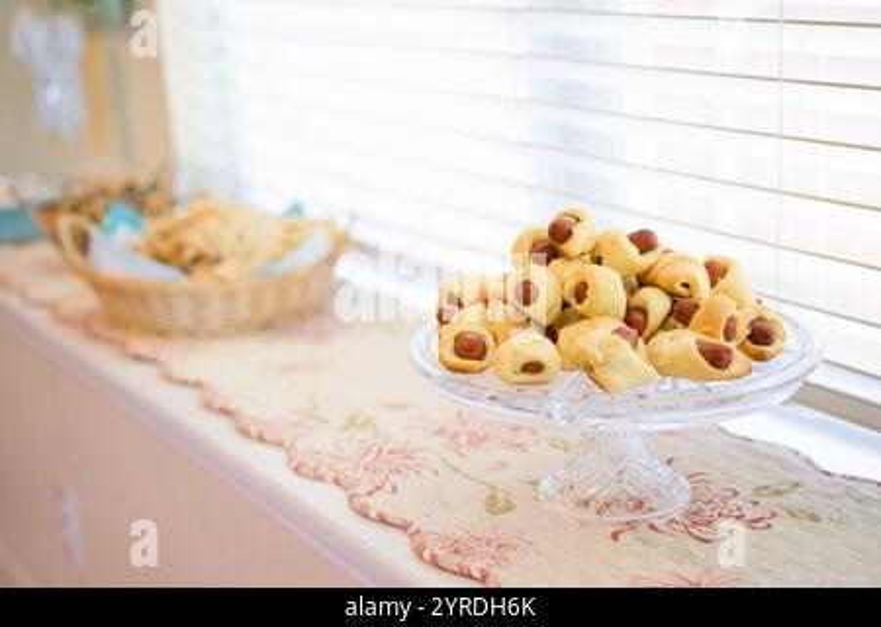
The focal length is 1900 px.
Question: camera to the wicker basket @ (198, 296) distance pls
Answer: 1.9 m

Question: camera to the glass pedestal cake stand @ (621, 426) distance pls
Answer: 1.4 m

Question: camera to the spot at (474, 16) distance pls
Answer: 1.9 m

